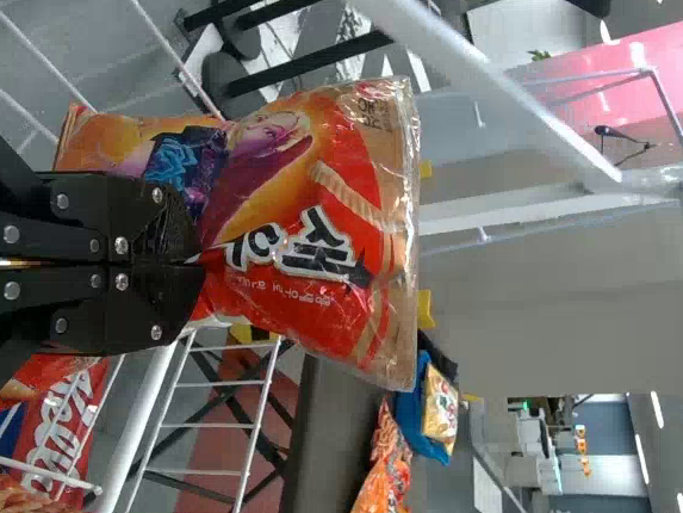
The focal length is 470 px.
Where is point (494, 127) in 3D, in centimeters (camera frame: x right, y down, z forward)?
(58.0, -49.3, 176.5)

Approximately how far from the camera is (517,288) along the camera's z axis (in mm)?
1388

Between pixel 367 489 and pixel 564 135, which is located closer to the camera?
pixel 564 135

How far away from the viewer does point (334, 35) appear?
10.783 feet

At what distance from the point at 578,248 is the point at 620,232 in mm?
124

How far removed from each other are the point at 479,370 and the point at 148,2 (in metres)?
1.816

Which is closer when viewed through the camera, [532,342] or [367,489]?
[367,489]

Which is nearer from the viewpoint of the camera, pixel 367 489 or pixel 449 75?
pixel 449 75

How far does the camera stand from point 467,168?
5.910 feet

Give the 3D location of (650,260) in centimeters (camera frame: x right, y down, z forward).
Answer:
(84.4, 1.1, 124.1)

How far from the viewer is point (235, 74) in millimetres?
2040

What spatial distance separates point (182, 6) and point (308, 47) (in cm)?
112.3

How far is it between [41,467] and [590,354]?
1.639 meters

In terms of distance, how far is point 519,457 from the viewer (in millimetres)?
6518

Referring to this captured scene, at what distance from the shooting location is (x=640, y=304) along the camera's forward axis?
129.1 centimetres

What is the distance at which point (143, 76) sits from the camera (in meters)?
1.654

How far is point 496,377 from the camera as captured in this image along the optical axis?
70.03 inches
